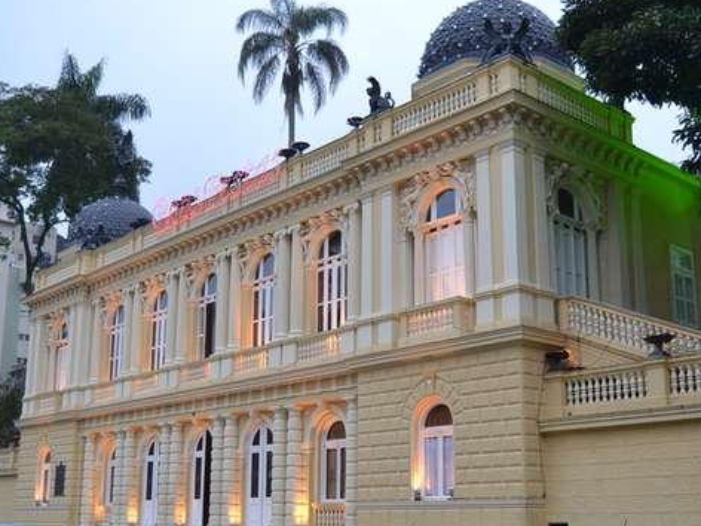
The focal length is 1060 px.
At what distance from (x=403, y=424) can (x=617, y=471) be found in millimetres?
5226

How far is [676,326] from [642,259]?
2.40 metres

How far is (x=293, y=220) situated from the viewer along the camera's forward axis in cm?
2808

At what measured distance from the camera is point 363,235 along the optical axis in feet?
82.5

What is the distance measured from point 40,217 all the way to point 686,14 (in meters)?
33.7

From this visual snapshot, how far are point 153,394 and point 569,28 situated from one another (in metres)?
16.1

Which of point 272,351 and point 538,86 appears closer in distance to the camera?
point 538,86

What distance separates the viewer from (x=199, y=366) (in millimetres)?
30123

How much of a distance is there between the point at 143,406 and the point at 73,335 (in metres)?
6.69

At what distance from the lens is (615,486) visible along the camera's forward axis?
18.8 m

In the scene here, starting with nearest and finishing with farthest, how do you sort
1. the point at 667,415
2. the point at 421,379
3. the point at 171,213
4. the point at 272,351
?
1. the point at 667,415
2. the point at 421,379
3. the point at 272,351
4. the point at 171,213

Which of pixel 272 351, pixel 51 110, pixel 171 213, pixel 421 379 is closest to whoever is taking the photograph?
pixel 421 379

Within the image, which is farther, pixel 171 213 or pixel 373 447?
pixel 171 213

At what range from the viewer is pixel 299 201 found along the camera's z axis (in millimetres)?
27793

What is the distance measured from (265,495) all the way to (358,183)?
8.33 metres

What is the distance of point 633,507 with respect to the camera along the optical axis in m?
18.4

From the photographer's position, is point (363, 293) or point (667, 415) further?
point (363, 293)

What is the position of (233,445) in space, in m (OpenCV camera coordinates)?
(-3.08, 4.81, 28.15)

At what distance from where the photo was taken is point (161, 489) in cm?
3055

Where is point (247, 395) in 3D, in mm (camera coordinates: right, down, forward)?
(-2703, 3484, 27872)

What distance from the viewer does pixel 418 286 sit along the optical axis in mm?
23679

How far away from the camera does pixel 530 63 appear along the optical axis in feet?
76.7

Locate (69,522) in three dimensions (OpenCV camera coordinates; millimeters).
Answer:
(-9065, 8352, 34422)
